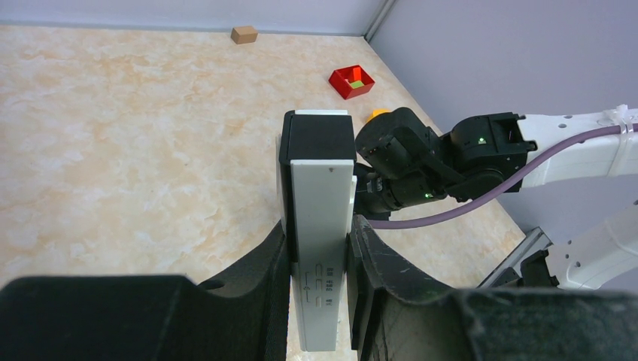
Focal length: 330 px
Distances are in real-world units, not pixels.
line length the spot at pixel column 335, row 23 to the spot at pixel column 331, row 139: 90.8 cm
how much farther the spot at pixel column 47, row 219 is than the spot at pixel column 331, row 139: 26.7 cm
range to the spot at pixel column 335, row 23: 90.1 cm
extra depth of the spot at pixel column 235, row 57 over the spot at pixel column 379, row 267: 57.1 cm
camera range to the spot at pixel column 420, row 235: 61.3 cm
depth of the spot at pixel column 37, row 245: 34.9 cm
